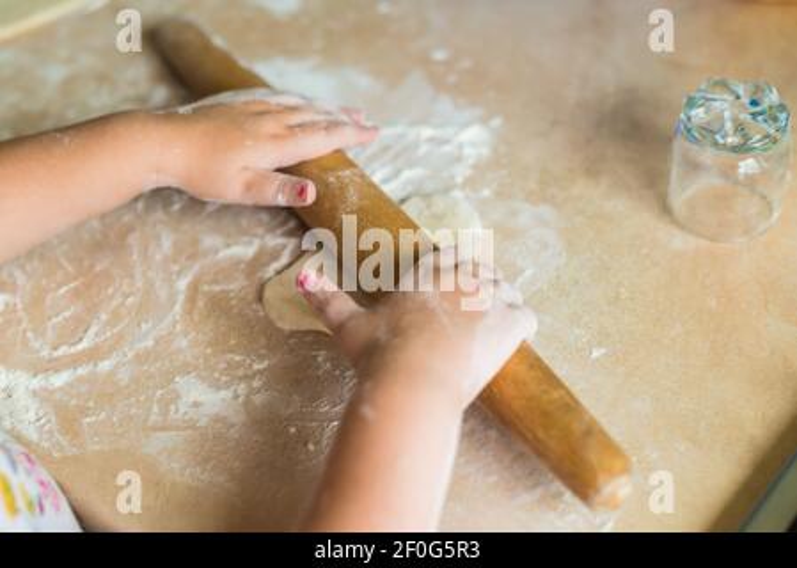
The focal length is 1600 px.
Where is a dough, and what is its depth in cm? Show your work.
Location: (416, 208)
Edges: (267, 313), (467, 201)
Size in the image = √((467 − 267)² + (313 − 201)²) = 229 px
Real size ≈ 14.0 cm
Distance = focal length × real size / size in the image = 1600 × 14.0 / 229 = 97.8 cm
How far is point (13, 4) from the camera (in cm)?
120.7
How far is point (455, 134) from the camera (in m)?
1.069
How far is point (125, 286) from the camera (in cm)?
98.7
